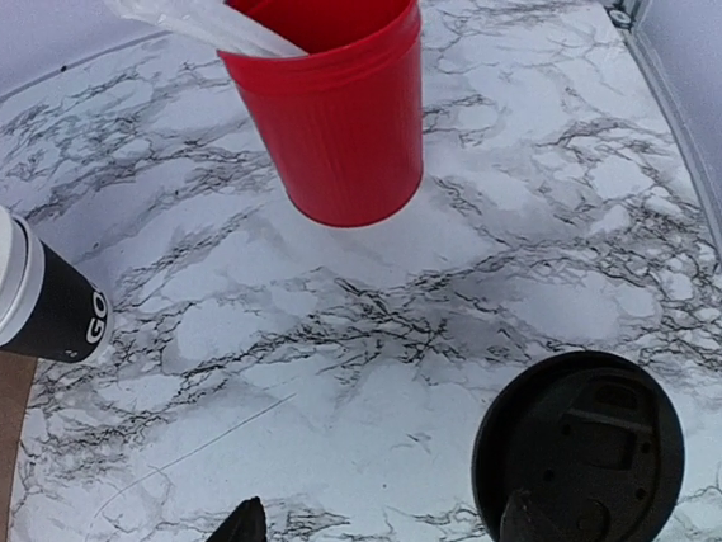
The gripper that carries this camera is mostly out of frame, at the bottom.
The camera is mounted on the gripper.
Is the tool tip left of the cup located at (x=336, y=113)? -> no
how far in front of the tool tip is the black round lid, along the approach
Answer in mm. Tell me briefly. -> 41 mm more.
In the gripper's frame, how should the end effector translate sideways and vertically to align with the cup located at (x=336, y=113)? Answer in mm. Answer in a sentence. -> Aligning the claw with the cup located at (x=336, y=113) in the end effector's frame takes 20 mm to the left and 82 mm up.
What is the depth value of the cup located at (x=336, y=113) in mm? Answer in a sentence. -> The camera is 194 mm from the cup located at (x=336, y=113).
